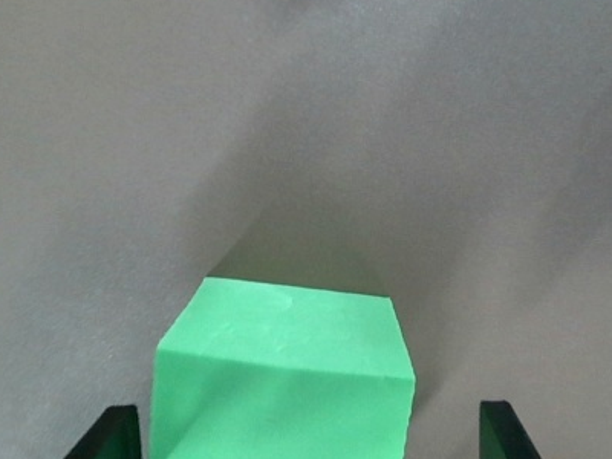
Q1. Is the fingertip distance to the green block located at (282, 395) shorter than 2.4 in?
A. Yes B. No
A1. A. Yes

